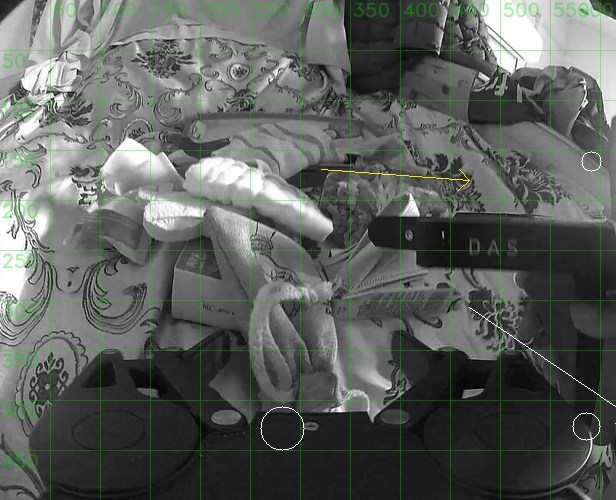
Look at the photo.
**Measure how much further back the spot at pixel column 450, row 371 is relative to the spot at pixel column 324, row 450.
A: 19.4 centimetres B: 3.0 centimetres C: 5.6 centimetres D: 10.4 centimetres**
B

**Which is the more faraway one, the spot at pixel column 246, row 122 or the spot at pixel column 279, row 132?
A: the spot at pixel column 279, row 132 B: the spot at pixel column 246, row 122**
B

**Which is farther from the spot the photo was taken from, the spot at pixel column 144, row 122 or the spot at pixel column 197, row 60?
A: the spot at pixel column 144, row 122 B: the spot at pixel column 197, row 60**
B

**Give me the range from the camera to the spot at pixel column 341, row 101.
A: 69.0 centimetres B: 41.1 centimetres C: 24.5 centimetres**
A

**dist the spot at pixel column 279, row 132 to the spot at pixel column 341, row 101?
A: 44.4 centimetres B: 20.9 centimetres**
A

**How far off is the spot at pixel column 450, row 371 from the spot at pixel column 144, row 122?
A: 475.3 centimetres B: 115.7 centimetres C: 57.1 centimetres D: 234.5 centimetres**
C

